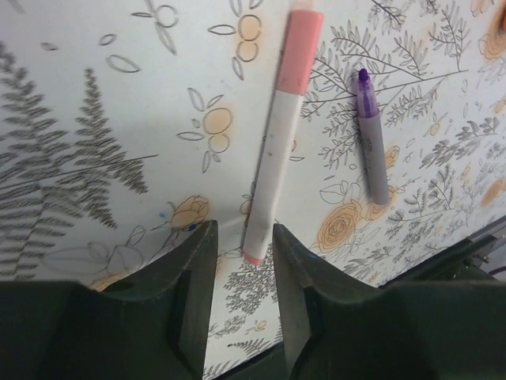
Check the distance from my fingertips to the white-pink pen at (x=304, y=24).
[A] 56mm
[B] 34mm
[C] 150mm
[D] 92mm
Answer: [D]
Report the distance the purple pen at (x=369, y=118) lies ahead of the fingertips along the gripper's heading.
[A] 91mm
[B] 30mm
[C] 52mm
Answer: [C]
Which direction and how far sideways to align the fingertips with the purple pen at (x=369, y=118)?
[A] right by 65mm
[B] left by 65mm
Answer: [A]
